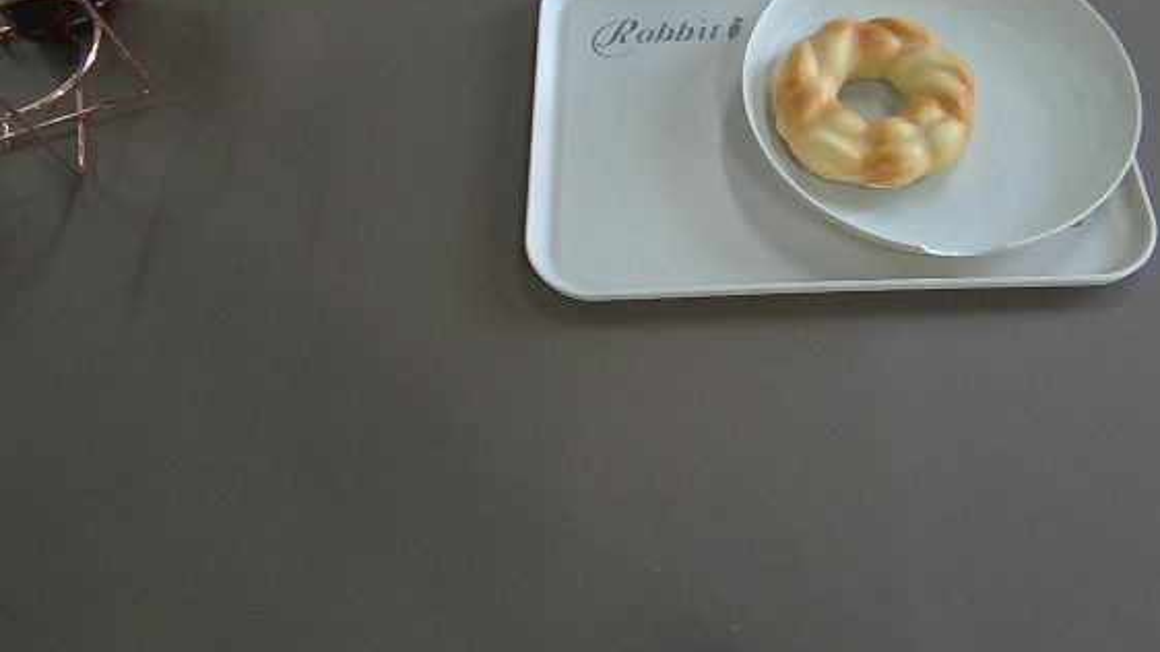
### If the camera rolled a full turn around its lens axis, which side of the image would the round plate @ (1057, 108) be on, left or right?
right

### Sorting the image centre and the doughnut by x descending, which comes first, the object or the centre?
the object

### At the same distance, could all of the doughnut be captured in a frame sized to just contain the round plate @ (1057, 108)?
yes

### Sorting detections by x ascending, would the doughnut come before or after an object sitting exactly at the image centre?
after

